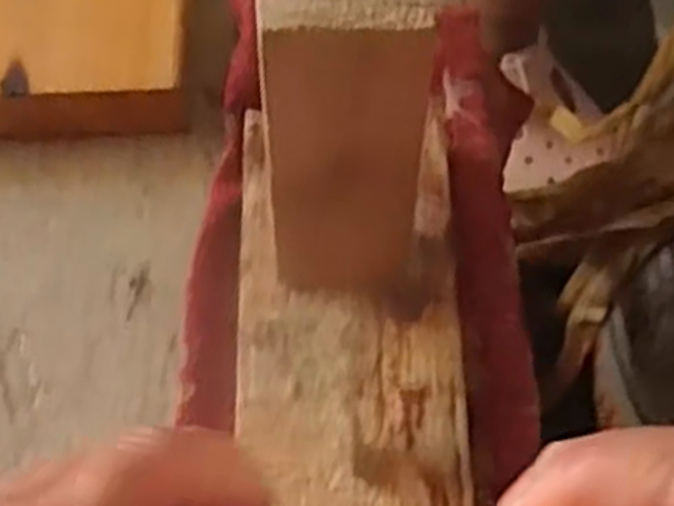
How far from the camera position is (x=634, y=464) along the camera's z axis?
0.22 m

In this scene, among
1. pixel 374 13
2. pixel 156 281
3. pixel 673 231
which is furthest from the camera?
pixel 673 231

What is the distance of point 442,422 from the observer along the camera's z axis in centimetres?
33.9

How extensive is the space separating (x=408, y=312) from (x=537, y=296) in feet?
1.57

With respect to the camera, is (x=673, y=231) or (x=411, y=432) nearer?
(x=411, y=432)

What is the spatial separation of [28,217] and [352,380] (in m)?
0.14

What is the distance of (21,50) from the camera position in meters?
0.40

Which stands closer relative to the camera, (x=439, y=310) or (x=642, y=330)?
(x=439, y=310)

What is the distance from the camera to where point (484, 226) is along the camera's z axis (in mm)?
389

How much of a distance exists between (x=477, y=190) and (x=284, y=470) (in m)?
0.13

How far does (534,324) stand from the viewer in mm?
822

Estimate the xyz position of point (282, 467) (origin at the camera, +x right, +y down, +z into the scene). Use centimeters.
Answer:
(-1.6, 6.4, 33.1)

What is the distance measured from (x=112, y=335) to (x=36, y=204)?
6.2 centimetres

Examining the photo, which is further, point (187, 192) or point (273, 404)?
point (187, 192)

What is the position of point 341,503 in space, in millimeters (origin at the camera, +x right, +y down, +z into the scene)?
(1, 74, 326)

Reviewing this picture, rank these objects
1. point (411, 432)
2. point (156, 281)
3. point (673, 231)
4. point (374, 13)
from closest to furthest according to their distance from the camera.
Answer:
point (374, 13) < point (411, 432) < point (156, 281) < point (673, 231)

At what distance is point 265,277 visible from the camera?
35.9 centimetres

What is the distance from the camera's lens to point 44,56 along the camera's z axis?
1.313 feet

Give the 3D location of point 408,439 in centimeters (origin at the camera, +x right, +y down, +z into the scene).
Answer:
(2.2, 5.6, 33.5)

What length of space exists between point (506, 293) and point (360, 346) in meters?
0.06

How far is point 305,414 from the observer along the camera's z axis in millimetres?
337

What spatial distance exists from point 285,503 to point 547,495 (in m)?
0.12

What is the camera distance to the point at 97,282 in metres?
0.39
